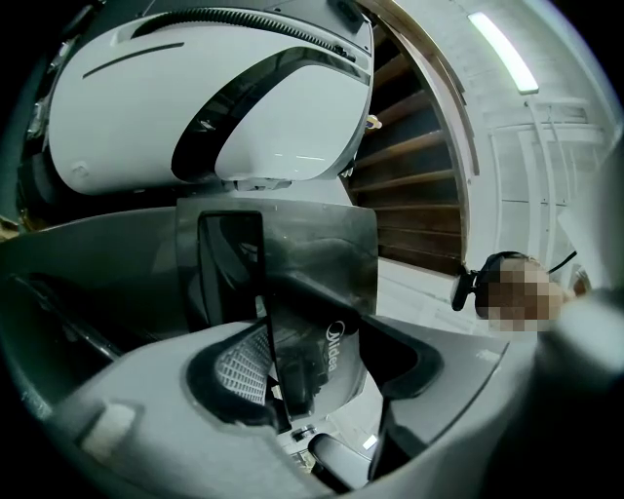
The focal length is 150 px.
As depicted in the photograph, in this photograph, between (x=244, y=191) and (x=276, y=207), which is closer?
(x=276, y=207)

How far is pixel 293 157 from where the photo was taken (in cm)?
33.9

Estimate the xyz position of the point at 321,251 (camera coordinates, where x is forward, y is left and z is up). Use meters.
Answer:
(0.087, -0.004, -0.004)

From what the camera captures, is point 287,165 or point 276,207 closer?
point 276,207

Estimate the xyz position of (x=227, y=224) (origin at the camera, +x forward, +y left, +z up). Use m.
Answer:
(0.075, 0.048, 0.012)

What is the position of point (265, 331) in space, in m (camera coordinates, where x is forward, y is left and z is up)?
(0.077, 0.028, -0.051)

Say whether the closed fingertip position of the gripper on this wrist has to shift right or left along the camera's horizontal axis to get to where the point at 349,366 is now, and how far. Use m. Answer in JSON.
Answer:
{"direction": "right", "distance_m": 0.023}

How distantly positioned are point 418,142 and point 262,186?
123.5 centimetres

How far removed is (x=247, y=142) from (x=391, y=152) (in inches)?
50.17

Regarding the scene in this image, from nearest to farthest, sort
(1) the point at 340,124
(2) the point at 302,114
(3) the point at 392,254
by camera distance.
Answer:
(2) the point at 302,114, (1) the point at 340,124, (3) the point at 392,254

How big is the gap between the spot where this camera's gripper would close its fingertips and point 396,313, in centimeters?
240.2

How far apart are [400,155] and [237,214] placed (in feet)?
4.877

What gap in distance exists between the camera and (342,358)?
101 millimetres

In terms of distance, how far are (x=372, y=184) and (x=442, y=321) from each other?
5.848 feet

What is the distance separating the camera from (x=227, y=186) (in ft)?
3.257

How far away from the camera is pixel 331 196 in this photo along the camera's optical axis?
1.707 m

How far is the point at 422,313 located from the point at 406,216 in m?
1.116

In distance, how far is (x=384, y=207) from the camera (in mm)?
1471

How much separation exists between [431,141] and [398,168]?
0.372 meters

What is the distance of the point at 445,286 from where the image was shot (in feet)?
3.755

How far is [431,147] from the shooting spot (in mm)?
807

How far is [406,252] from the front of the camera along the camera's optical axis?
1.736 m

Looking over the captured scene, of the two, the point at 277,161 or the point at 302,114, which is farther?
the point at 277,161

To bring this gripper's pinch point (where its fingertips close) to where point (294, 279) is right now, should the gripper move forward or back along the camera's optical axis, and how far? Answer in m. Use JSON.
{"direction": "back", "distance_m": 0.029}

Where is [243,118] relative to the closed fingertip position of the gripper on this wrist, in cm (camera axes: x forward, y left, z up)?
(10.0, 14.1, 29.3)

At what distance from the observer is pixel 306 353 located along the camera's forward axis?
0.089 m

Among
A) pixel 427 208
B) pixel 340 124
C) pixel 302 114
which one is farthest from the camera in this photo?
pixel 427 208
